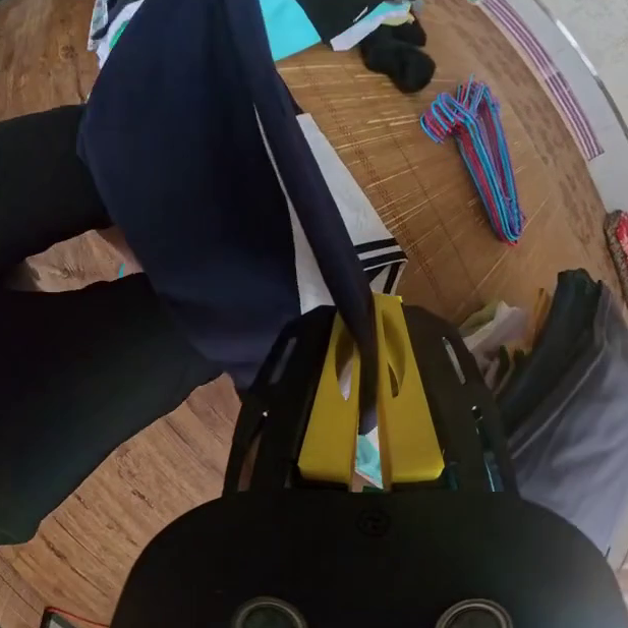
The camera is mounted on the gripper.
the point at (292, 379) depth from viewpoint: 3.3 in.
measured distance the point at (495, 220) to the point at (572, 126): 65.8 in.
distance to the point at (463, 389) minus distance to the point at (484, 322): -15.4 in.
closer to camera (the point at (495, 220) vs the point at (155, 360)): The point at (155, 360).
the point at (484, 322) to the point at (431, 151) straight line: 15.1 in.
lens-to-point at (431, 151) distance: 20.7 in.
